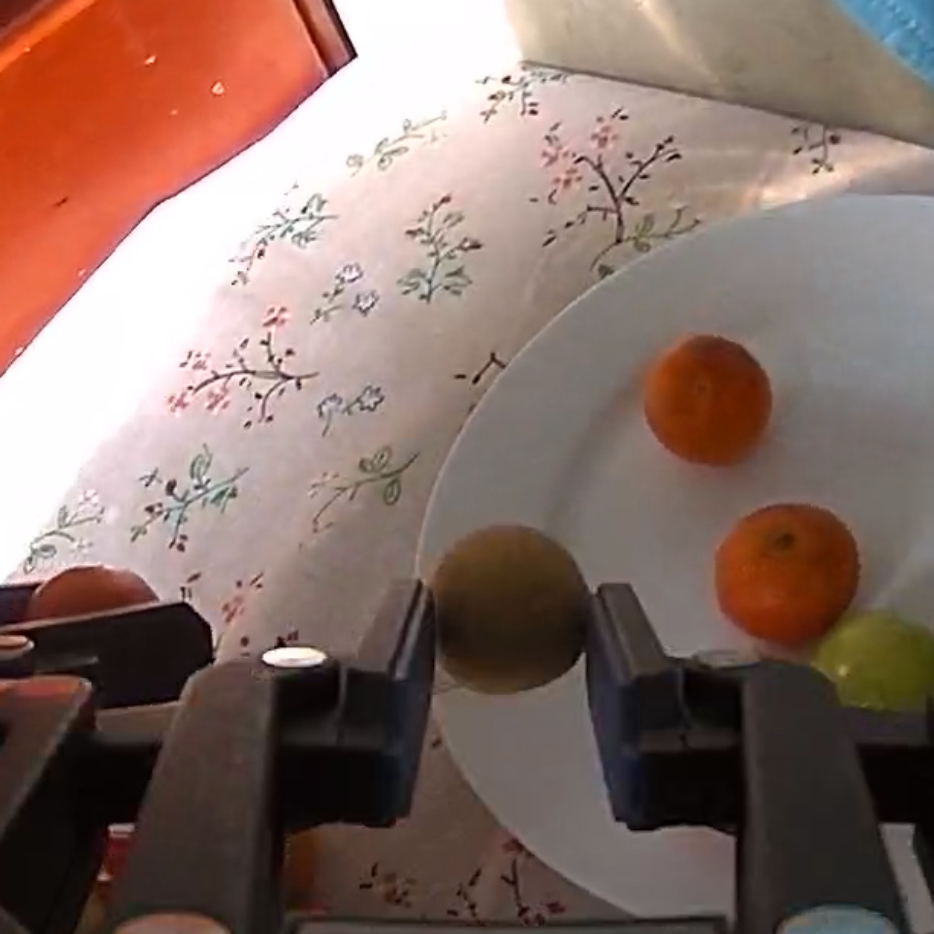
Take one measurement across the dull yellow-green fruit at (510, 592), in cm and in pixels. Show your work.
True size ≈ 2.1 cm
Endpoints: (501, 526), (524, 691)
Size in pixels = √((524 − 501)² + (691 − 526)²) = 167 px
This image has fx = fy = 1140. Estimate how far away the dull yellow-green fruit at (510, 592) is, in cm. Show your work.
Distance = focal length × true size ÷ size in pixels = 1140 × 2.1 ÷ 167 = 14.3 cm
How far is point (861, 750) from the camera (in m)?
0.084
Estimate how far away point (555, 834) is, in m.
0.221
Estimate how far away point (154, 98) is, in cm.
46.2
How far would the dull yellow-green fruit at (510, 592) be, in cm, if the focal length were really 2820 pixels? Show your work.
Distance = focal length × true size ÷ size in pixels = 2820 × 2.1 ÷ 167 = 35.5 cm
